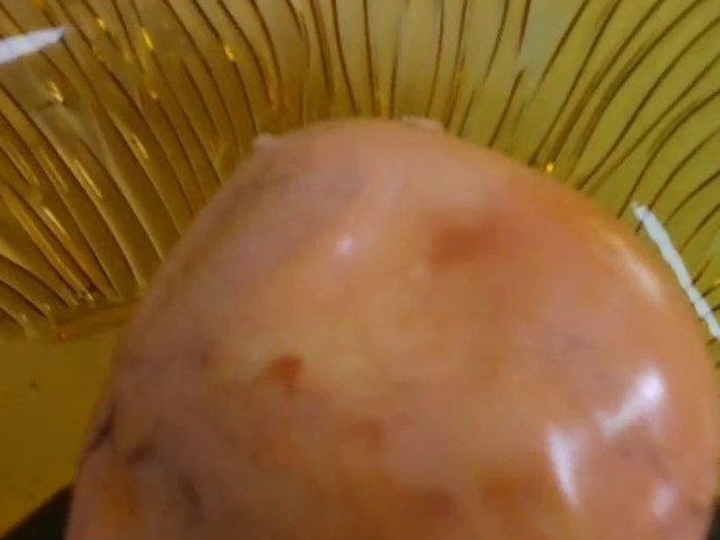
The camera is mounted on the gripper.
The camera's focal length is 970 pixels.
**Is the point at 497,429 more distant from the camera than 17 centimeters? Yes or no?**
no

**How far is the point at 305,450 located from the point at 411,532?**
1.0 centimeters

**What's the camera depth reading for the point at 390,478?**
7.4 centimeters

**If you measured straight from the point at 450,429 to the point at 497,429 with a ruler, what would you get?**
0.4 centimeters

